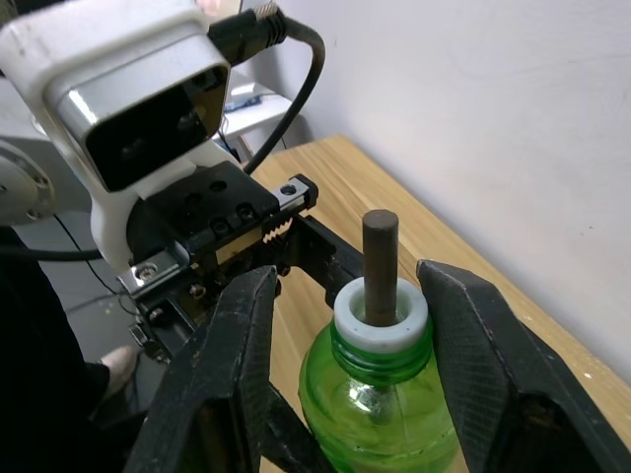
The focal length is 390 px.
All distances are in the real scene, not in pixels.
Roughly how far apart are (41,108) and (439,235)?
350 mm

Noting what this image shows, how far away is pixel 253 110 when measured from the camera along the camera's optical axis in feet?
2.44

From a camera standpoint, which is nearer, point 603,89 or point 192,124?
point 192,124

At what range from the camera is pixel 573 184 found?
0.26 meters

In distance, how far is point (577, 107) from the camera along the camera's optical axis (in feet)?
0.77

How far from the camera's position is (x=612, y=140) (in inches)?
8.81

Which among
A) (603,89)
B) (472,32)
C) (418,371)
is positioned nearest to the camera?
(418,371)

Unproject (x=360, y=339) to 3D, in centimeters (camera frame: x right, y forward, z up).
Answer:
(1.0, 8.8, -2.3)

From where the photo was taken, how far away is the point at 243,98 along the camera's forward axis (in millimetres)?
779

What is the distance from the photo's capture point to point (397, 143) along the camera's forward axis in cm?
45.7

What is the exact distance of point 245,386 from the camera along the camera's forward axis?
61 millimetres

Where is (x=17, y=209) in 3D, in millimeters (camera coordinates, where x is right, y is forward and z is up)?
(-144, 181, 14)

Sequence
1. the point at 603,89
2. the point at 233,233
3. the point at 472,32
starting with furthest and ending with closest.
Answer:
the point at 472,32, the point at 603,89, the point at 233,233

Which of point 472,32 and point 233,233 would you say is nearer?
point 233,233

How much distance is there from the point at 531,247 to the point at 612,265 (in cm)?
6.5

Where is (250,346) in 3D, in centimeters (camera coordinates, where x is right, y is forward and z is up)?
(-1.2, 6.7, -1.9)

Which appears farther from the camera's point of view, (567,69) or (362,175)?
(362,175)

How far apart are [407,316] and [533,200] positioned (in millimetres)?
262

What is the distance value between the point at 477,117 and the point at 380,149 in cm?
18.7

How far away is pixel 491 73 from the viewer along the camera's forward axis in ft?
0.95

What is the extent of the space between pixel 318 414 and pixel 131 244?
0.09 metres

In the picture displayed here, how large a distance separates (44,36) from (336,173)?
0.43m

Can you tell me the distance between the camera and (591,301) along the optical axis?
281 mm
